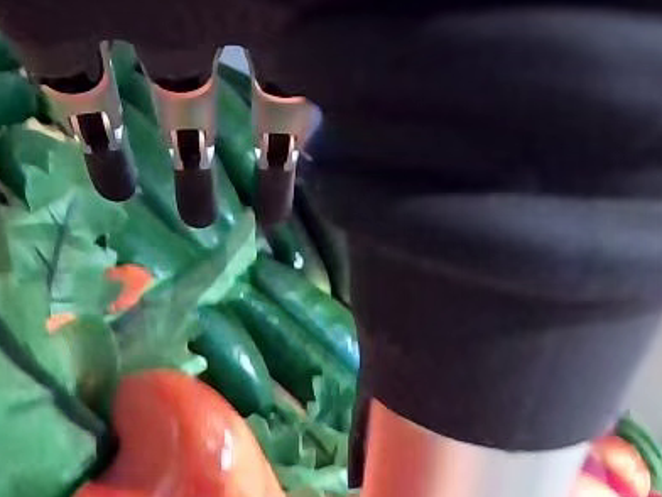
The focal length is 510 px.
nearer the camera, the point at (629, 38) or the point at (260, 480) - The point at (629, 38)
the point at (92, 389) behind the point at (561, 377) (depth) - 4.7 cm
the point at (85, 472) depth (from camera) - 9.6 cm
the point at (81, 51) camera depth - 9.0 cm
the point at (171, 38) z distance from camera - 6.7 cm
line length the point at (260, 480) to the point at (81, 51) - 8.8 cm
d(the point at (85, 472), the point at (171, 38)) - 8.3 cm
